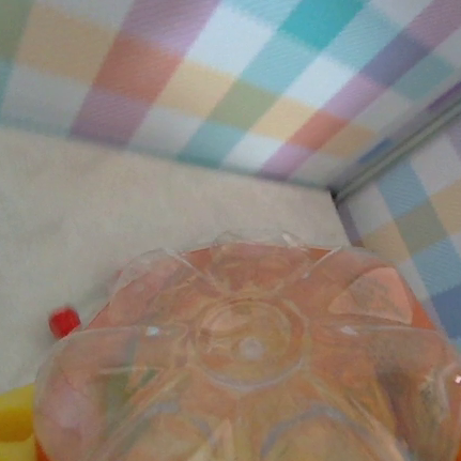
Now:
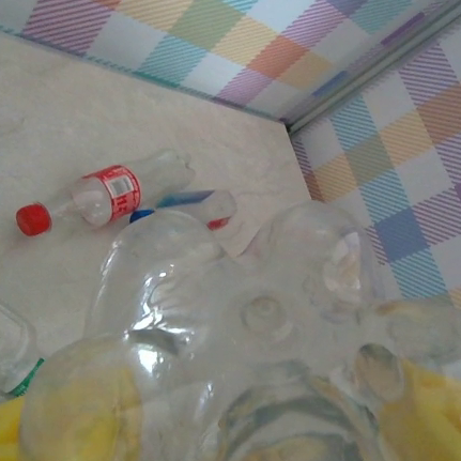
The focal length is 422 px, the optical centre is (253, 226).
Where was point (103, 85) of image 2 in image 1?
[143, 173]
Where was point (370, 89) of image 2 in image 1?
[418, 154]
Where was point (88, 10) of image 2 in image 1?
[128, 106]
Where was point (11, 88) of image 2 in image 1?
[54, 187]
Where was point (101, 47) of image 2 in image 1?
[141, 139]
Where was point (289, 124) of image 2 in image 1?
[335, 192]
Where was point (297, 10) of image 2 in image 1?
[334, 86]
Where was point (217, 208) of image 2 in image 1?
hidden
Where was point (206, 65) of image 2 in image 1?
[246, 144]
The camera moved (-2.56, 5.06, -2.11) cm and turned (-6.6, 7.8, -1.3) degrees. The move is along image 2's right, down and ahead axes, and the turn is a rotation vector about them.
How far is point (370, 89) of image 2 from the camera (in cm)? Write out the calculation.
Same point in image 1: (418, 154)
Lens distortion: small
Without the rotation = (418, 154) rotated by (6.6, -7.8, 1.3) degrees = (360, 110)
Shift in y = 110 - 89 = 21 px
Pixels from centre = 110 - 226 = -116 px
Depth = (focal length * move down - pixels from centre * move ahead) / shift = (422 * 5.06 - (-116) * (-2.11)) / 21 = (2135.32 - 244.76) / 21 = 1890.56 / 21 = 90.0 cm
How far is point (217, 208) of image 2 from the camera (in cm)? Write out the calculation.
Same point in image 1: hidden, so can't triangulate
Depth: about 59.1 cm
